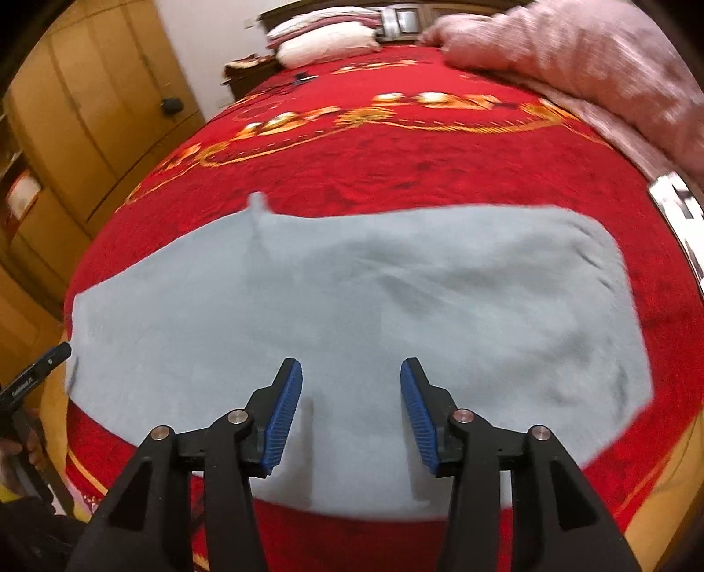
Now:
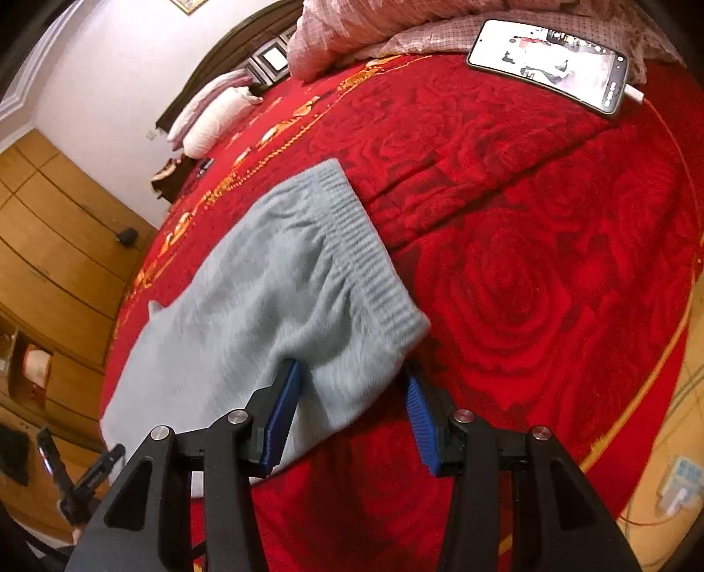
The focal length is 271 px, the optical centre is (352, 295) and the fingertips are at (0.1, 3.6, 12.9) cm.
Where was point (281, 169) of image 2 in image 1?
[480, 154]
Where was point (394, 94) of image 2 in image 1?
[597, 171]
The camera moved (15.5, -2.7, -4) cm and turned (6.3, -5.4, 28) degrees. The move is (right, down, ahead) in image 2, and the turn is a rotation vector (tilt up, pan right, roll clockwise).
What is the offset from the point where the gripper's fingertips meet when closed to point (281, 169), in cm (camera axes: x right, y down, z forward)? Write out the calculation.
Same point in image 1: (480, 154)
Lens distortion: too large to triangulate
Depth ≈ 26.0 cm
Right of the camera ≈ -7.5 cm
Down from the camera ≈ -13.4 cm
From the fingertips = (right, down, depth) - fingertips = (-7.5, -13.4, 26.0) - (0.1, 3.6, 12.9) = (-7.6, -17.0, 13.1) cm
Is that point where the fingertips would close? no
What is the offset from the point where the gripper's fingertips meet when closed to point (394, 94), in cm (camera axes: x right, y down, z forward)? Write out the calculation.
Same point in image 1: (597, 171)
Lens distortion: too large to triangulate
Depth ≈ 21.9 cm
Right of the camera ≈ 4.3 cm
Down from the camera ≈ -20.5 cm
From the fingertips = (right, down, depth) - fingertips = (4.3, -20.5, 21.9) - (0.1, 3.6, 12.9) = (4.2, -24.1, 9.0) cm
Is that point where the fingertips would close? no
